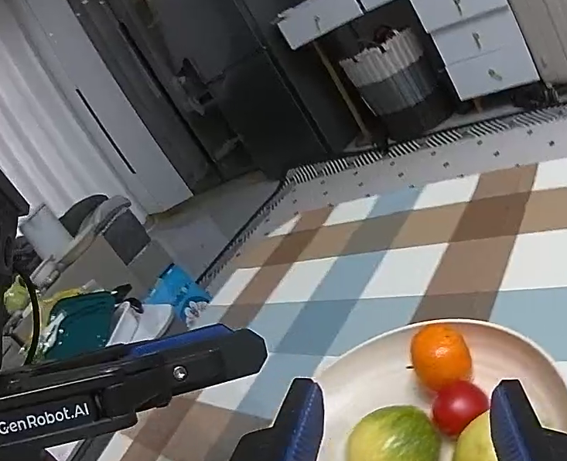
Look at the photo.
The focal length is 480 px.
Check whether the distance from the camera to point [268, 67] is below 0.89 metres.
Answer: No.
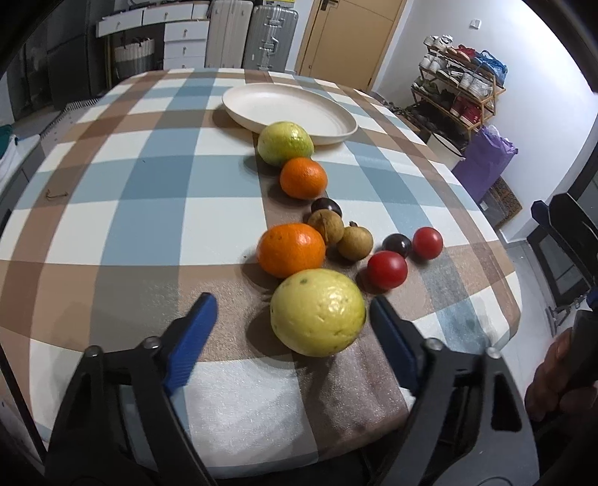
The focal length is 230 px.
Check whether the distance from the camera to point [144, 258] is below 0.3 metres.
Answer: Yes.
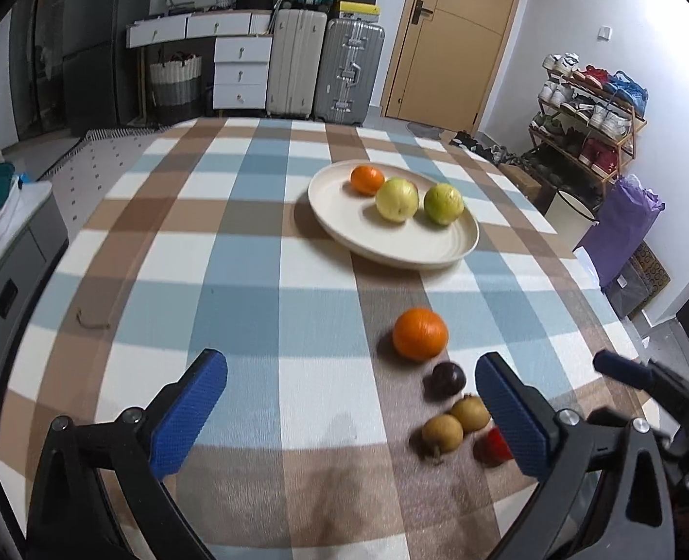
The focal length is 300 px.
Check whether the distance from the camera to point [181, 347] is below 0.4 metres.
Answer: Yes.
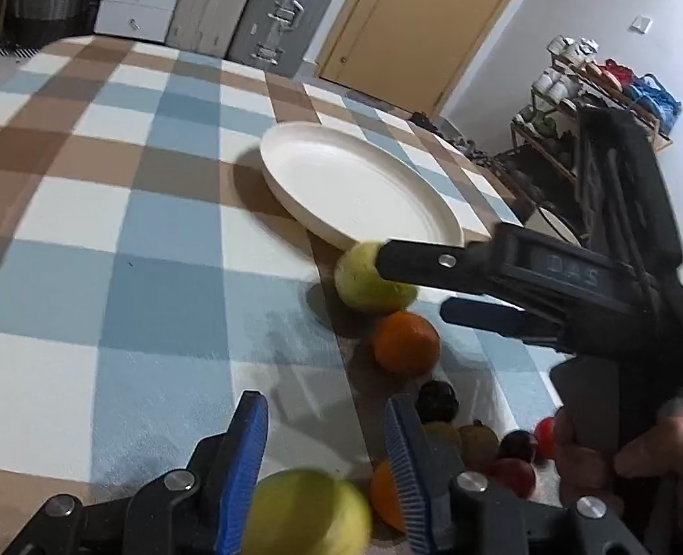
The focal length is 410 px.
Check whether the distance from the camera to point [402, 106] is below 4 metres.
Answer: Yes.
